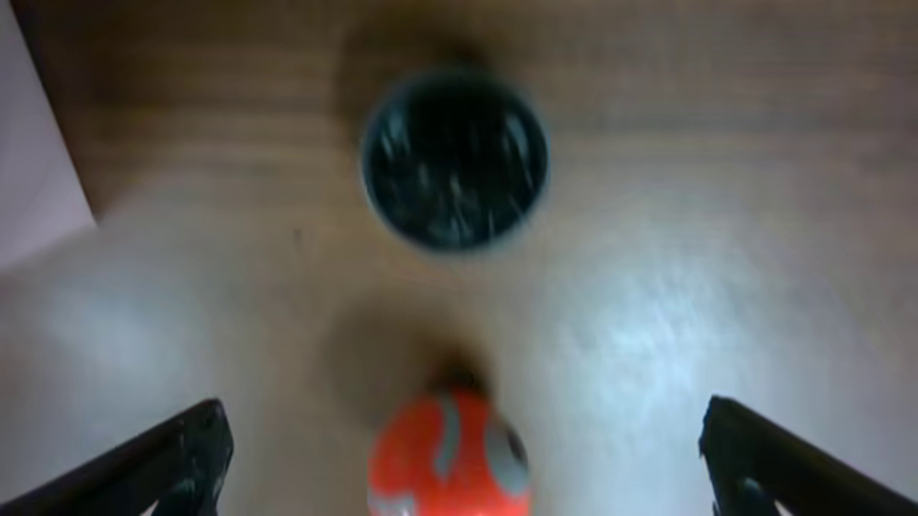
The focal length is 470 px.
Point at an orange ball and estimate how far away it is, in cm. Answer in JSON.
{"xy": [448, 460], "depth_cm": 14.4}
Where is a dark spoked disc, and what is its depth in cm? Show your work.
Pixel: (453, 144)
Edges: (390, 97), (517, 224)
Size in the image = sqrt((517 - 390)^2 + (224 - 97)^2) = 180 px
Physical size: about 4.9 cm
Distance = focal length * physical size / size in the image = 470 * 4.9 / 180 = 12.8 cm
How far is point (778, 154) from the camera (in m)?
0.147
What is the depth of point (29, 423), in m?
0.196
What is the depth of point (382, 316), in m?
0.173
